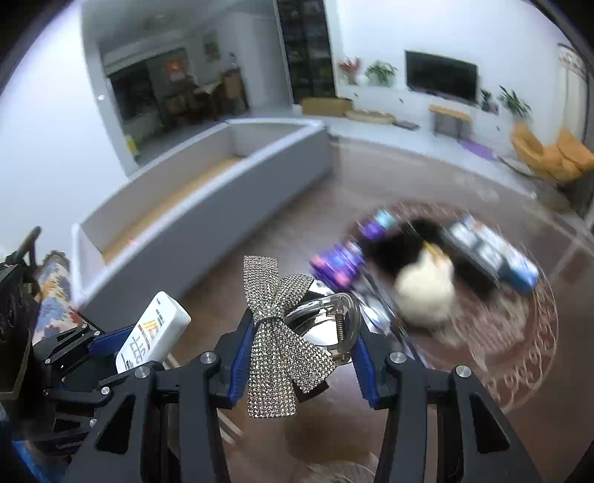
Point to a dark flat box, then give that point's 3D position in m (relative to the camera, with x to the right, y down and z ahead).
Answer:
(486, 253), at (0.235, 0.000, 0.214)

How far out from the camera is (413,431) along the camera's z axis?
0.041 meters

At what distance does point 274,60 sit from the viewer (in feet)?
10.537

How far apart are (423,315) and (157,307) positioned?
23.3 cm

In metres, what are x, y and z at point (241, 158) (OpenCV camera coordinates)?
(-0.152, -0.253, 0.556)

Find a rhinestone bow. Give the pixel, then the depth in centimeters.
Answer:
(282, 331), 9.8 centimeters

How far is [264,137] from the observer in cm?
48.0

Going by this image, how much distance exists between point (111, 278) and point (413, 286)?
0.315m

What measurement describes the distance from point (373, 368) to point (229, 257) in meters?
0.277

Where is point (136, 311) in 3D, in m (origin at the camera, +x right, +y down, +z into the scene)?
(-0.199, 0.071, 0.219)

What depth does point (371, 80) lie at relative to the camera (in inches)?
89.28

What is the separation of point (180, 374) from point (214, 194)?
23.4 cm

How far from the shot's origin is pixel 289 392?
82mm

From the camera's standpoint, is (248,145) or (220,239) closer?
(220,239)

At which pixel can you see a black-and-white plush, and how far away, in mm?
[423, 279], 203 mm

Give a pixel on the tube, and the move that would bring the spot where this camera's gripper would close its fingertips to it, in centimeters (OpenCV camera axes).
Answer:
(152,331), offset (-10.3, 1.8, -0.1)

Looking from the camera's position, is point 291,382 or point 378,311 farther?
point 378,311

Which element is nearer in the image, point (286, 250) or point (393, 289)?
point (393, 289)

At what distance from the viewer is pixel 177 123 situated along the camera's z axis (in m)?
3.873

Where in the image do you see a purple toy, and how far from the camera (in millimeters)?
(338, 260), 259 millimeters

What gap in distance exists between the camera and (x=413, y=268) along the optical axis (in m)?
0.224

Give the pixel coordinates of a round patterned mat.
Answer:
(527,334)

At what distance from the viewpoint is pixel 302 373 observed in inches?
3.45
